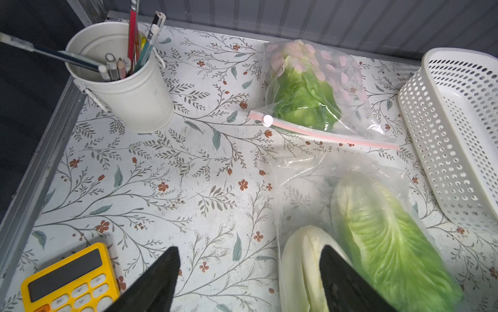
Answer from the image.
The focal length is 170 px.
Query: Does a leftward translation of the gripper move it away from the yellow calculator at (76, 285)? Answer in JSON.
Result: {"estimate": false}
Query: Pick the one farther from the gripper's fingertips: the pink zip at (256, 115) or the bag at (315, 94)? Answer in JSON.
Result: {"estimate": "bag"}
Query: in the photo, does the yellow calculator at (76, 285) have to go down or up to get to the pink zip at (256, 115)? Answer in JSON.
Result: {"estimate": "up"}
